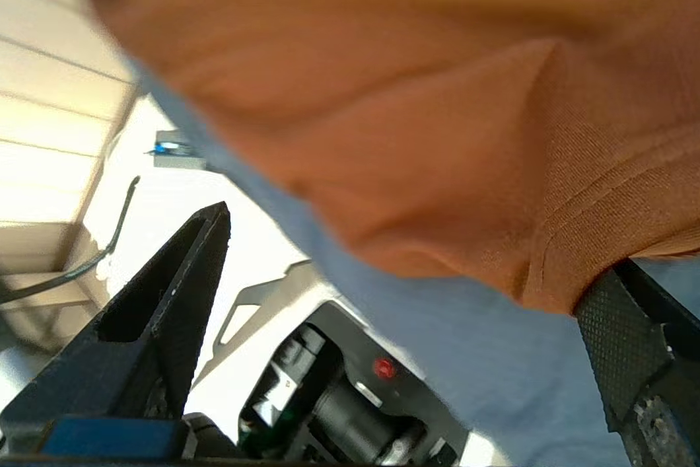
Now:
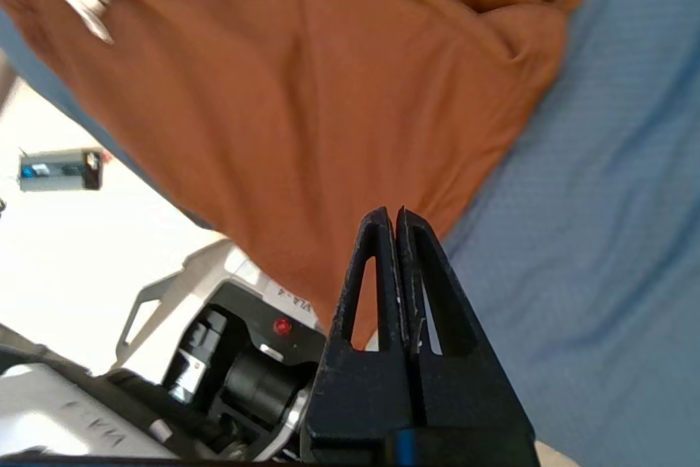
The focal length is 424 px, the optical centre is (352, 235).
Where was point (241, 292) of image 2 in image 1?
[342, 318]
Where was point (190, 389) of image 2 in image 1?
[279, 407]
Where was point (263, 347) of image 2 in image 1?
[359, 385]
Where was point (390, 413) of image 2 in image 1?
on the gripper
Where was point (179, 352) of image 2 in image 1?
[272, 365]
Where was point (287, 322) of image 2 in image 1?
[391, 365]
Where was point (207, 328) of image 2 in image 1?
[302, 346]
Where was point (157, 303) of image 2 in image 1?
[255, 309]
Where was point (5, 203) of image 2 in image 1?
[140, 176]
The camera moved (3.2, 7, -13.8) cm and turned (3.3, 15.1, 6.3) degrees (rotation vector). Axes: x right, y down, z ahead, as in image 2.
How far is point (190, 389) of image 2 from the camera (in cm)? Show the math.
Same point in image 1: (279, 407)
Lens distortion: small
With the camera's turn undone = (279, 407) rotated by (-3.3, -15.1, -6.3) degrees = (176, 466)
Parallax in y = 466 − 389 = 77 px
Pixels from centre = 466 − 235 = 231 px
Depth = (focal length × move down − pixels from centre × move ahead) / parallax = (424 × 7 − 231 × (-13.8)) / 77 = (2968 − (-3187.8)) / 77 = 6155.8 / 77 = 79.9 cm
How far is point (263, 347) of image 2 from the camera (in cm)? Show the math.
Same point in image 1: (359, 385)
Lens distortion: small
With the camera's turn undone = (359, 385) rotated by (-3.3, -15.1, -6.3) degrees = (263, 422)
Parallax in y = 422 − 347 = 75 px
Pixels from centre = 422 − 235 = 187 px
Depth = (focal length × move down − pixels from centre × move ahead) / parallax = (424 × 7 − 187 × (-13.8)) / 75 = (2968 − (-2580.6)) / 75 = 5548.6 / 75 = 74.0 cm
